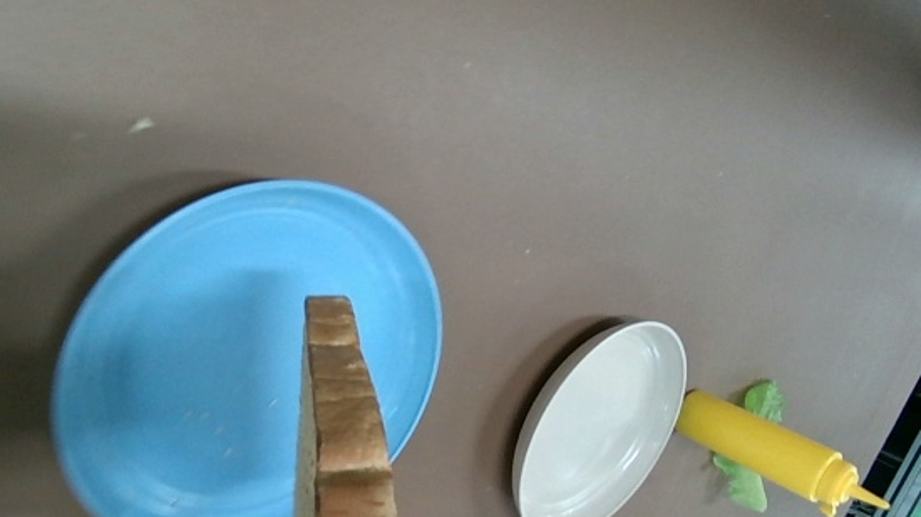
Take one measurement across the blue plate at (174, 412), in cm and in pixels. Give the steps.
True size ~ 19.8 cm
Edge pixels: (78, 496), (409, 234)
Apparent size = sqrt((409 - 78)**2 + (496 - 234)**2) = 422 px
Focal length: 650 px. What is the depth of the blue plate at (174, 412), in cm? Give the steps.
Depth = focal length * true size / apparent size = 650 * 19.8 / 422 = 30.5 cm
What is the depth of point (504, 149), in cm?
37.7
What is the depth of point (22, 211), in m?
0.250
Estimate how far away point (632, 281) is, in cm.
50.6
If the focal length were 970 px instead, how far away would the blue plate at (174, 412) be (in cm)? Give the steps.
Depth = focal length * true size / apparent size = 970 * 19.8 / 422 = 45.5 cm
